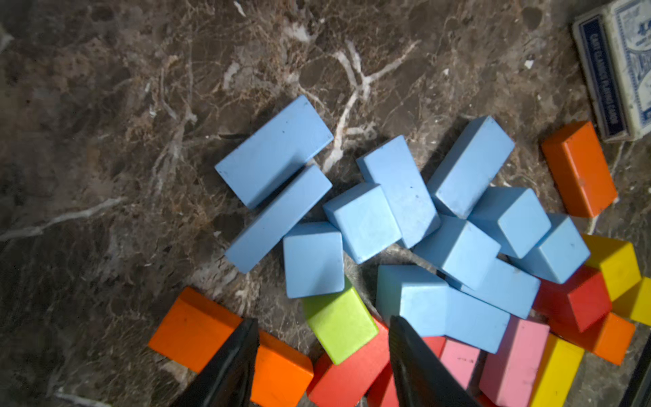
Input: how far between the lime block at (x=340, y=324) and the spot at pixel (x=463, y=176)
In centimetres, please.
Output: 11.3
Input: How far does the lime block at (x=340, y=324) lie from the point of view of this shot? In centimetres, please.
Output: 12.1
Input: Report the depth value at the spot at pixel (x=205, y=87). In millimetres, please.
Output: 129
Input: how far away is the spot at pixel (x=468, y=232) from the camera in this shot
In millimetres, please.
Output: 131
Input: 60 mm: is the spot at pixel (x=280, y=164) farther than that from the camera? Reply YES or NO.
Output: YES
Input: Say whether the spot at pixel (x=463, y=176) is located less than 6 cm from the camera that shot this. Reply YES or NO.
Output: NO
